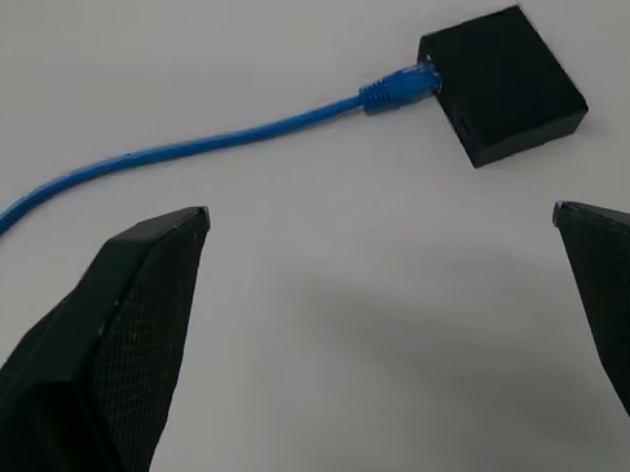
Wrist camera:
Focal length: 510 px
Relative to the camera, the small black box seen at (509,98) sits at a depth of 17.5 cm.
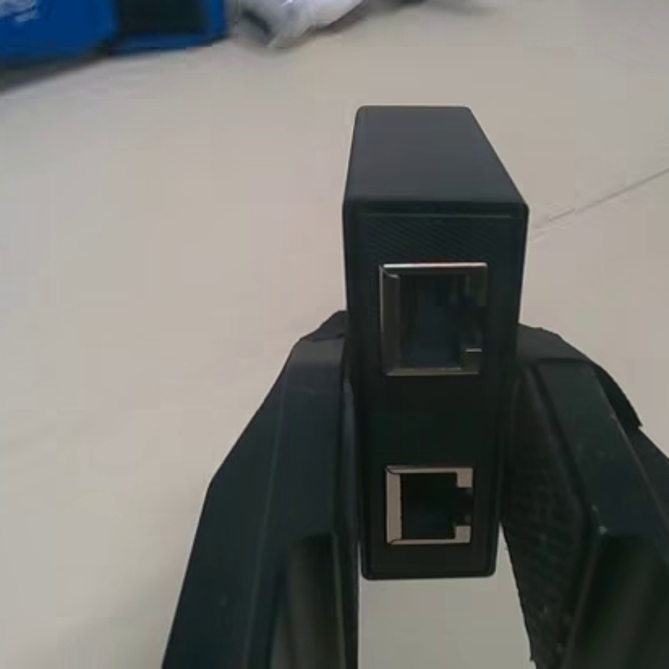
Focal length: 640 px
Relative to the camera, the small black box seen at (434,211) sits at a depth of 6.9 cm.
